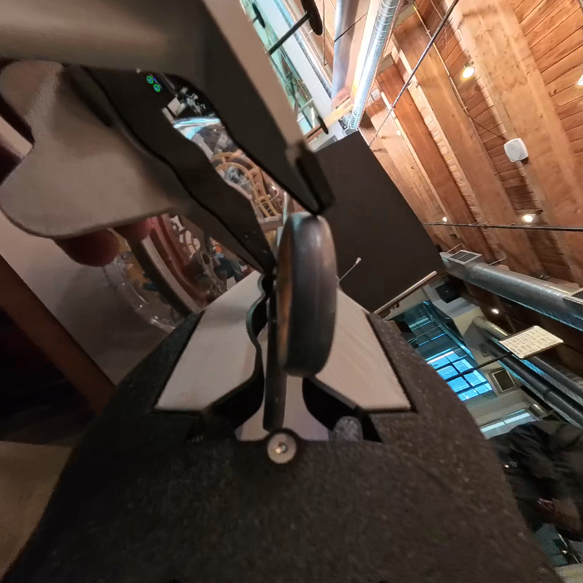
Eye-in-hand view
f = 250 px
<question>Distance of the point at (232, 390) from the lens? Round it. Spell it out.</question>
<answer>seven centimetres</answer>
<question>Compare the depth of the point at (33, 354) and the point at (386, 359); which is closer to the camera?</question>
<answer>the point at (386, 359)</answer>
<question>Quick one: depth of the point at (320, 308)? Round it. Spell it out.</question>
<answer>six centimetres</answer>
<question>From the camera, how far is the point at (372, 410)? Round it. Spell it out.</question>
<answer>six centimetres</answer>
